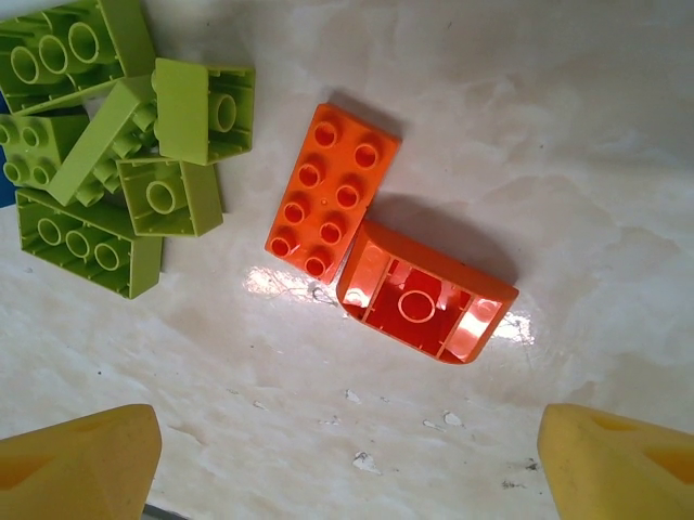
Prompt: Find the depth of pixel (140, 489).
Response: 86 mm

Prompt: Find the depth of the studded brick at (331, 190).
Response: 158 mm

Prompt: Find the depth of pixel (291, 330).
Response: 202 mm

